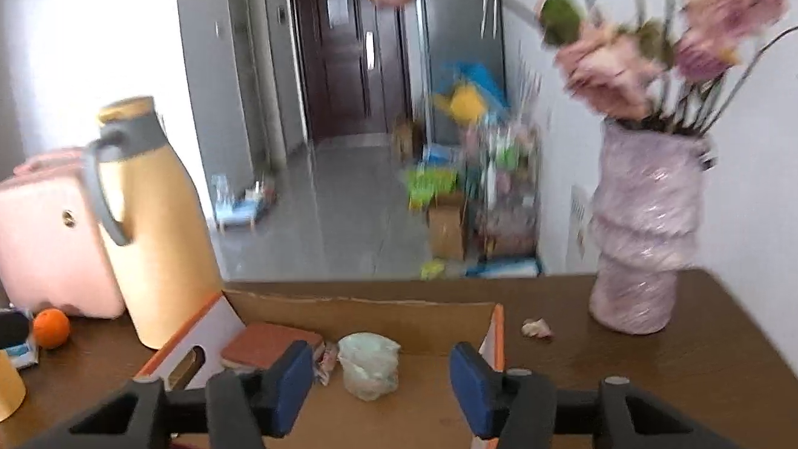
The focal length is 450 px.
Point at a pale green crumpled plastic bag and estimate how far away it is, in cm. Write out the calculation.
Location: (370, 363)
Opposite edges: (368, 332), (368, 401)
Apparent size = 401 - 332 = 69 px
True size ≈ 7.0 cm
Distance from the camera = focal length · true size / apparent size = 450 · 7.0 / 69 = 45.7 cm
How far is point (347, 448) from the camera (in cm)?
37.9
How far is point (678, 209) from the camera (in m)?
0.388
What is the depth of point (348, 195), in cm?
333.0
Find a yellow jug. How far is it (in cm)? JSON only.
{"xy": [155, 226], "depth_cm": 47.0}
